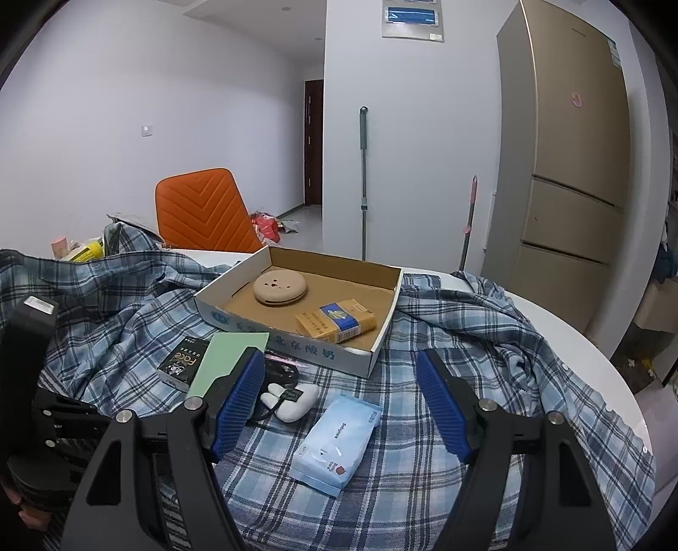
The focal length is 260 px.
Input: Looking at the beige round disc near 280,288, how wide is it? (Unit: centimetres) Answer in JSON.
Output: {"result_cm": 8.1}
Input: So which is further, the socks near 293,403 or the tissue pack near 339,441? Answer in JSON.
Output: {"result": "socks"}
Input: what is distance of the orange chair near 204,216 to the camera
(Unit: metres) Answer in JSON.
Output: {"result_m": 0.891}
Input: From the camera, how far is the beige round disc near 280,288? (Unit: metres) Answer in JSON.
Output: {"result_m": 0.373}
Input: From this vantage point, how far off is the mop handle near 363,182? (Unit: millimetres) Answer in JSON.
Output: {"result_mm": 1320}
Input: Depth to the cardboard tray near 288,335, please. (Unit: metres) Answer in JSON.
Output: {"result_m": 0.261}
